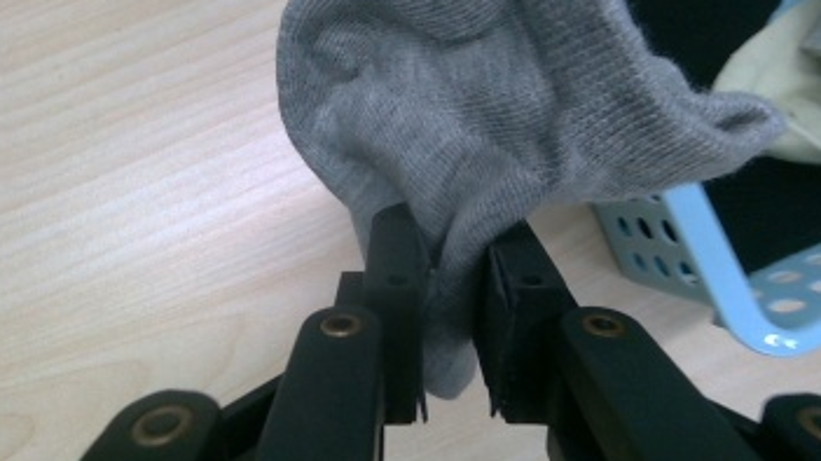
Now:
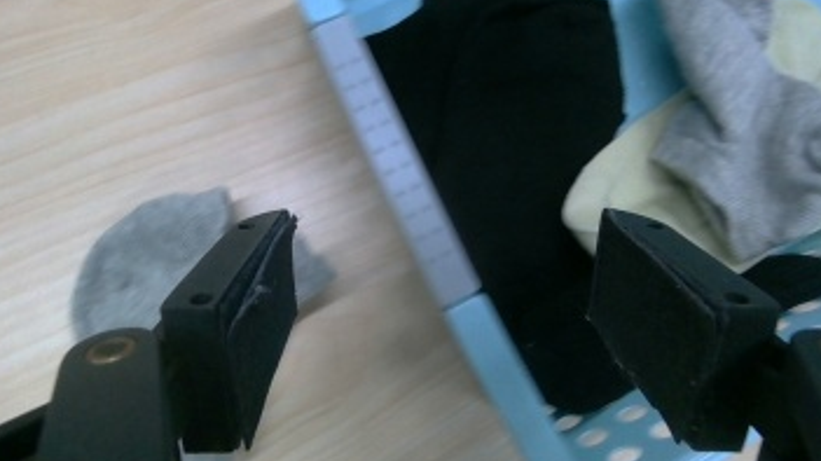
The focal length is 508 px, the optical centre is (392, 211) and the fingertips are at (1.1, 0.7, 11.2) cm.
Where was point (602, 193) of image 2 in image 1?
[749, 81]
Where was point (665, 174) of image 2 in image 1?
[817, 63]
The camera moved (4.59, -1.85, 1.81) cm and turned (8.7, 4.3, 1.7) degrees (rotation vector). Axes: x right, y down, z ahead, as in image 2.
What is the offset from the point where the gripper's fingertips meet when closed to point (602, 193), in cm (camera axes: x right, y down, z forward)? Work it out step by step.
Same point in image 1: (749, 81)
Lens distortion: small
With the camera's turn undone = (749, 81) rotated by (-8.7, -4.3, -1.7) degrees = (684, 156)
Disparity in x = 684 - 602 = 82 px
Pixels from centre = 684 - 392 = 292 px
Depth = (focal length * move right - pixels from centre * move ahead) / disparity = (508 * 4.59 - 292 * 1.81) / 82 = (2331.72 - 528.52) / 82 = 1803.2 / 82 = 22.0 cm
Right of the camera = (x - centre x) * depth / focal length = (602 - 392) * 22.0 / 508 = 9.1 cm
Down from the camera = (y - centre y) * depth / focal length = (193 - 211) * 22.0 / 508 = -0.8 cm
From the fingertips = (right, down, depth) - fingertips = (9.1, -0.8, 22.0) - (1.1, 0.7, 11.2) = (8.0, -1.5, 10.8) cm
Between the fingers? no
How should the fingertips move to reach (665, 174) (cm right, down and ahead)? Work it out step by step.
Same point in image 1: (817, 63)
Lens distortion: small
With the camera's turn undone = (817, 63) rotated by (-8.7, -4.3, -1.7) degrees = (741, 139)
Disparity in x = 741 - 665 = 76 px
Pixels from centre = 741 - 392 = 349 px
Depth = (focal length * move right - pixels from centre * move ahead) / disparity = (508 * 4.59 - 349 * 1.81) / 76 = (2331.72 - 631.69) / 76 = 1700.03 / 76 = 22.4 cm
Right of the camera = (x - centre x) * depth / focal length = (665 - 392) * 22.4 / 508 = 12.0 cm
Down from the camera = (y - centre y) * depth / focal length = (174 - 211) * 22.4 / 508 = -1.6 cm
From the fingertips = (right, down, depth) - fingertips = (12.0, -1.6, 22.4) - (1.1, 0.7, 11.2) = (10.9, -2.3, 11.2) cm
Between the fingers? no
